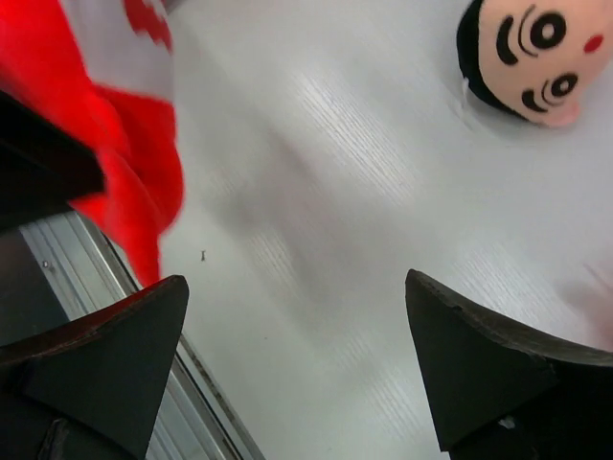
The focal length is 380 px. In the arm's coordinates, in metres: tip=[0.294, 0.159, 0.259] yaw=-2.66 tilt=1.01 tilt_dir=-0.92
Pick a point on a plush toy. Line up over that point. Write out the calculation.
Plush toy: pixel (531, 55)
Going straight down, the gripper lands at: (369, 278)
Error right in the picture ≈ 0.128 m
Error up in the picture ≈ 0.150 m
Picture right, in the arm's axes = (cos(yaw), sin(yaw)) = (cos(-2.66), sin(-2.66)) = (-0.886, -0.463)
Picture up, in the arm's axes = (-sin(yaw), cos(yaw)) = (0.463, -0.886)
Move = error right · picture right + error up · picture up = 0.128 · (-0.886, -0.463) + 0.150 · (0.463, -0.886) = (-0.044, -0.192) m
Target = tip + move = (0.294, 0.159) + (-0.044, -0.192) = (0.250, -0.033) m
Length of the move = √((-0.044)² + (-0.192)²) = 0.197 m
Already lined up (within 0.02 m)? 0.197 ≥ 0.02, so no
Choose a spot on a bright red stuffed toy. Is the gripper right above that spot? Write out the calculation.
Bright red stuffed toy: pixel (88, 62)
Going straight down, the gripper lands at: (369, 278)
Error right in the picture ≈ -0.101 m
Error up in the picture ≈ 0.106 m
Picture right, in the arm's axes = (cos(yaw), sin(yaw)) = (cos(-2.66), sin(-2.66)) = (-0.886, -0.463)
Picture up, in the arm's axes = (-sin(yaw), cos(yaw)) = (0.463, -0.886)
Move = error right · picture right + error up · picture up = -0.101 · (-0.886, -0.463) + 0.106 · (0.463, -0.886) = (0.139, -0.047) m
Target = tip + move = (0.294, 0.159) + (0.139, -0.047) = (0.433, 0.112) m
Length of the move = √(0.139² + (-0.047)²) = 0.147 m
Lined up (within 0.02 m)? 0.147 ≥ 0.02, so no
